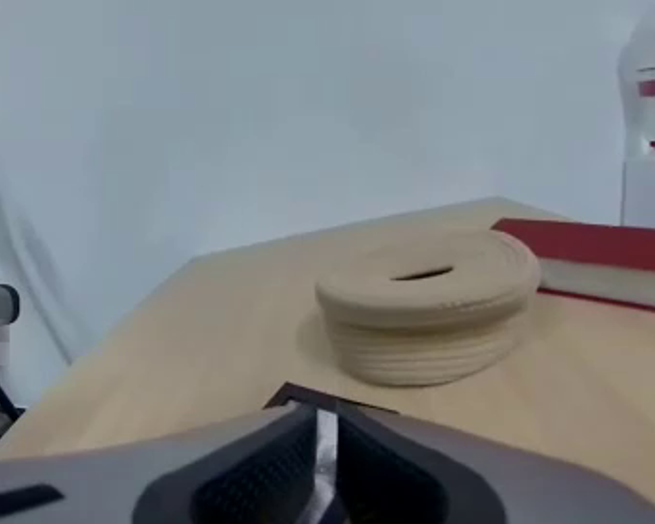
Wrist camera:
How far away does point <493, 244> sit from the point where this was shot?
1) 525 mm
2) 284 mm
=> 2
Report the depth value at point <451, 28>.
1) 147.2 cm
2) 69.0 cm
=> 2
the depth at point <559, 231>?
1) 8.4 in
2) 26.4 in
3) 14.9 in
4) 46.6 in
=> 3
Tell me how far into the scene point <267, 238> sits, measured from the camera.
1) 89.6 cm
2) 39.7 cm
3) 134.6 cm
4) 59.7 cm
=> 1
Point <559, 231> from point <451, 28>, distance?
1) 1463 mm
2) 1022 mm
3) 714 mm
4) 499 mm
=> 3
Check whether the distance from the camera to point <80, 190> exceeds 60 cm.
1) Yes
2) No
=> 1
